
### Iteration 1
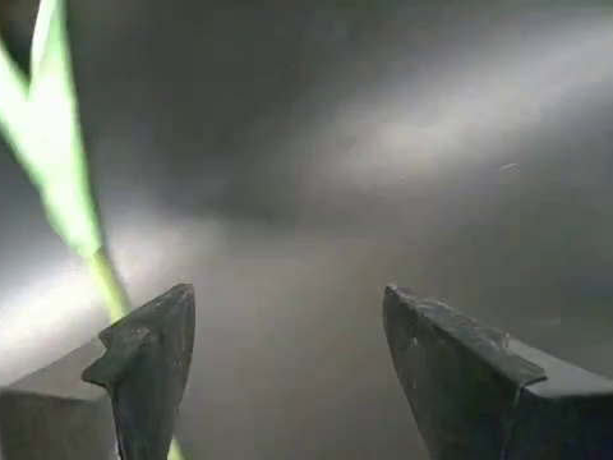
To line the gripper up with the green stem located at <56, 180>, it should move 0.096 m to the left and 0.016 m up.

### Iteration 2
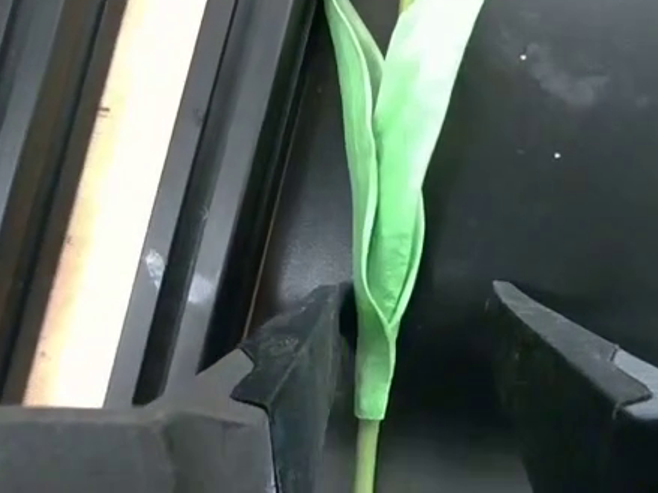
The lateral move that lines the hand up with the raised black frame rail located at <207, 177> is 0.053 m to the left.
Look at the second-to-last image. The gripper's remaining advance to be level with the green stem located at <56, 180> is 0.077 m.
